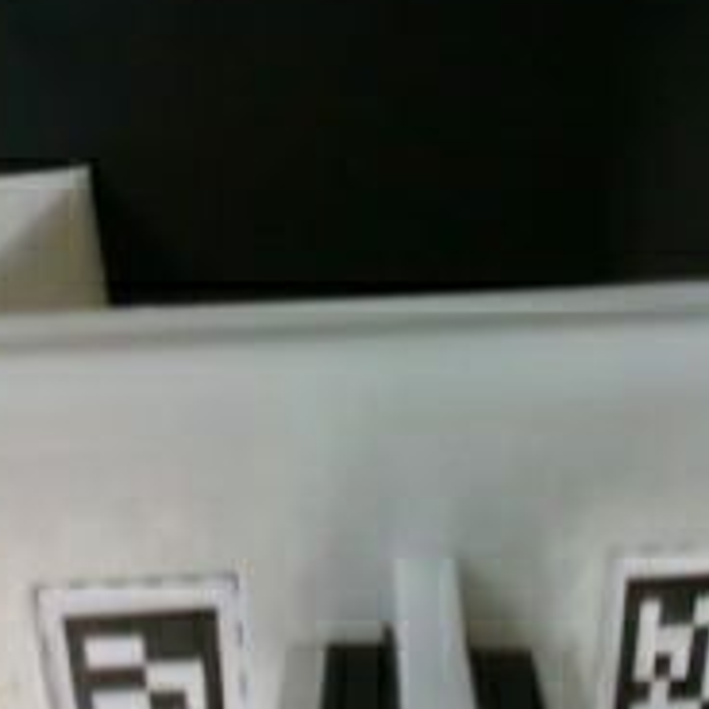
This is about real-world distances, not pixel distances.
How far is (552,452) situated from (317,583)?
1.72 inches

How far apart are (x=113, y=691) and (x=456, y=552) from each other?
2.59 inches

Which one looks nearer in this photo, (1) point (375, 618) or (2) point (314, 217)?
(1) point (375, 618)

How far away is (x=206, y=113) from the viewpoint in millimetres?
144

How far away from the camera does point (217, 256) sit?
0.494ft

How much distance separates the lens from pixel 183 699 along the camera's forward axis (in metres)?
0.12

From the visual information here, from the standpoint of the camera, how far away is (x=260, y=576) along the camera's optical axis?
110 millimetres

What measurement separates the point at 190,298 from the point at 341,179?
0.135 feet

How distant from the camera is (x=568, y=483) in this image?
105 millimetres

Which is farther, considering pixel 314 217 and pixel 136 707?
pixel 314 217

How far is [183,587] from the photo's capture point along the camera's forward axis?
11.1cm

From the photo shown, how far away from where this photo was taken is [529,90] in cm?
13.9

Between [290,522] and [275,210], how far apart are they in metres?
0.05

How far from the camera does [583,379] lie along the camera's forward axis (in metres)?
0.10

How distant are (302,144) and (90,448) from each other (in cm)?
6.3

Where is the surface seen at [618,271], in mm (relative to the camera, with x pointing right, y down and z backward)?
(65, -11, -147)

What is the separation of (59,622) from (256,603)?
0.116ft

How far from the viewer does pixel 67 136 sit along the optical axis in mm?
146

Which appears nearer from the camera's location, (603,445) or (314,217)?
(603,445)

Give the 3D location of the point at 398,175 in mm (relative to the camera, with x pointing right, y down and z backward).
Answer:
(11, -24, -145)

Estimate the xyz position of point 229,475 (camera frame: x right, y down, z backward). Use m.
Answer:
(-0.022, 0.012, -0.106)
